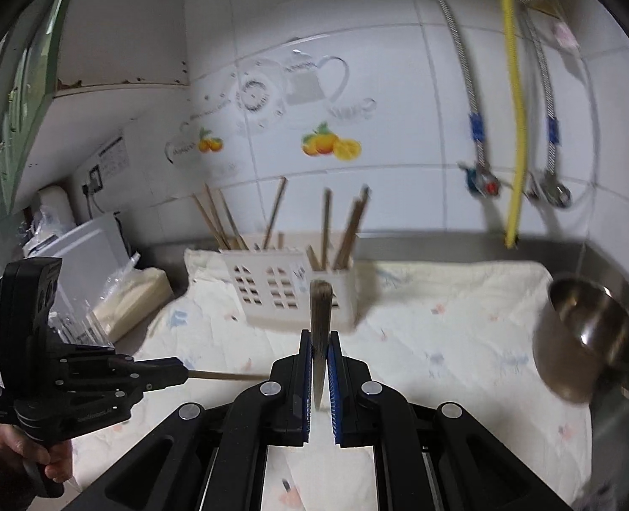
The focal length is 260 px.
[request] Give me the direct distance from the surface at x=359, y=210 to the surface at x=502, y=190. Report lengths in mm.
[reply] about 285 mm
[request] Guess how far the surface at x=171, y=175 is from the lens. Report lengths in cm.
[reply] about 52.5 cm
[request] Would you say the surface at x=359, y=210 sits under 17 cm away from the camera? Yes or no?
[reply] no
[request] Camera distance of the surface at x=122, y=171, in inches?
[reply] about 22.4 in
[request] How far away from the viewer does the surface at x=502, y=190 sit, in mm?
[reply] about 338 mm
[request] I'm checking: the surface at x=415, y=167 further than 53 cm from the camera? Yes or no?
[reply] no
